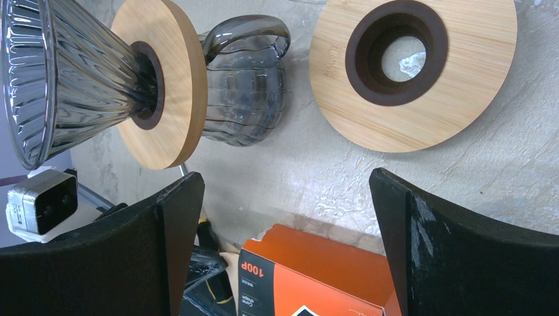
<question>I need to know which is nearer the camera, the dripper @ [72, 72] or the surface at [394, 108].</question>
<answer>dripper @ [72, 72]</answer>
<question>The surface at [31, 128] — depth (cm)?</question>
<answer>18.0</answer>
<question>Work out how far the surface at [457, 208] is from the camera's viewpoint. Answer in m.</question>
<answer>0.085</answer>
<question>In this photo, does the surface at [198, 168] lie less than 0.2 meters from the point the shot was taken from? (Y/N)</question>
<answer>N</answer>
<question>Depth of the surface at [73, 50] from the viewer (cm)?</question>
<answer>13.1</answer>
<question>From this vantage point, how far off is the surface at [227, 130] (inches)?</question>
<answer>9.3</answer>
